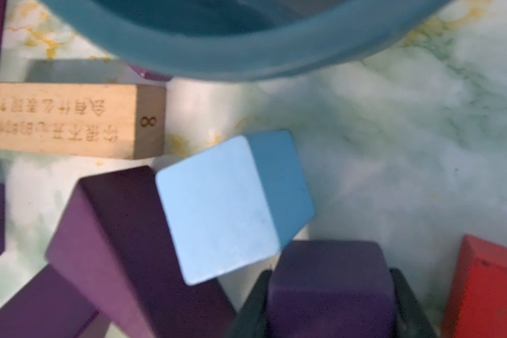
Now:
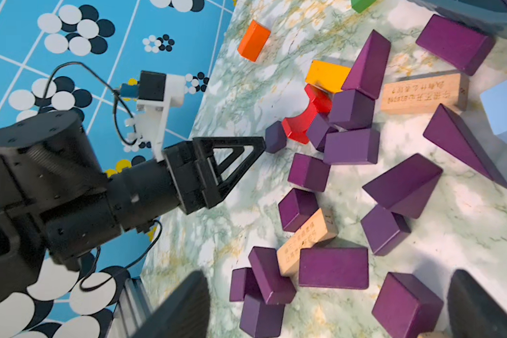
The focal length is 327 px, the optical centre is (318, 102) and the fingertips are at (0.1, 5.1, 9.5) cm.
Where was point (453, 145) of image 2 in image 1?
[108, 302]
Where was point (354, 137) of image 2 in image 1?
out of view
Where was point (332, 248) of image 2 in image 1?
out of view
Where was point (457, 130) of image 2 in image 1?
[119, 262]
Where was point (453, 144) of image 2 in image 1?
[108, 299]
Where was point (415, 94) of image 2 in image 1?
[49, 123]
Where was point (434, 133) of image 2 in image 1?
[68, 260]
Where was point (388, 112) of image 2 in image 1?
[8, 147]
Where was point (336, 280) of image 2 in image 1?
out of view
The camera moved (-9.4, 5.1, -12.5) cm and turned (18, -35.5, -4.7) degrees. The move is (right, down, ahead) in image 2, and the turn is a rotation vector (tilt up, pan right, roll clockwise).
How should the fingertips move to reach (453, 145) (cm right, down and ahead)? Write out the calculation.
Match in image 1: (108, 302)
Lens distortion: small
With the camera's turn undone = (108, 302) rotated by (-18, 35.5, 4.7) degrees = (296, 404)
Disparity in y = 404 - 145 = 259 px
Pixels from centre = 404 - 102 = 302 px
Depth = (focal length * move down - pixels from centre * move ahead) / disparity = (327 * 5.1 - 302 * (-12.5)) / 259 = (1667.7 - (-3775)) / 259 = 5442.7 / 259 = 21.0 cm
Right of the camera: about 8.6 cm
Down from the camera: about 2.6 cm
From the fingertips = (right, down, depth) - fingertips = (8.6, 2.6, 21.0) - (0.1, 5.1, 9.5) = (8.5, -2.5, 11.5) cm
Between the fingers? no
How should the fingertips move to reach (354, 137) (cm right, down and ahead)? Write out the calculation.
Match in image 1: out of view, so can't triangulate
Depth: about 30.3 cm
Right of the camera: about 3.3 cm
Down from the camera: about 3.0 cm
From the fingertips = (right, down, depth) - fingertips = (3.3, 3.0, 30.3) - (0.1, 5.1, 9.5) = (3.2, -2.1, 20.8) cm
Between the fingers? no
